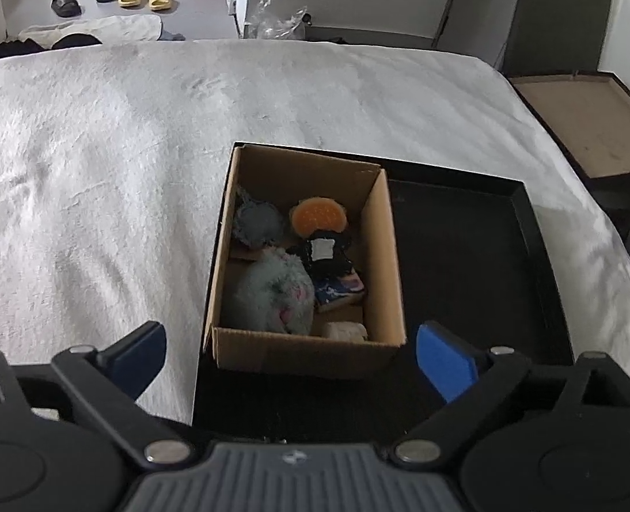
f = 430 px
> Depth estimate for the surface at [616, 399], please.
3 in
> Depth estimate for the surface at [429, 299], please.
17 in
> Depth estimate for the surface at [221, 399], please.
13 in
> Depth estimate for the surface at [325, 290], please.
15 in
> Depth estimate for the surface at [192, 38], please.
58 in
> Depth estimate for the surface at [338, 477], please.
2 in
